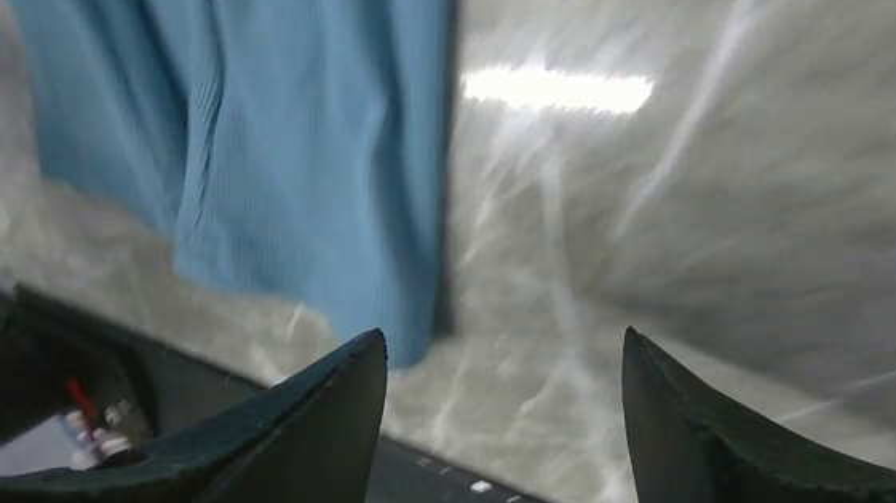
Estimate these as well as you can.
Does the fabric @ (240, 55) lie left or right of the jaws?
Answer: left
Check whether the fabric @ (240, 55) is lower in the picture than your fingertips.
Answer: no
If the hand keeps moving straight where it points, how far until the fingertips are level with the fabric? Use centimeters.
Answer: 7.7
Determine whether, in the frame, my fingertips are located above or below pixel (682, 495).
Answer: above
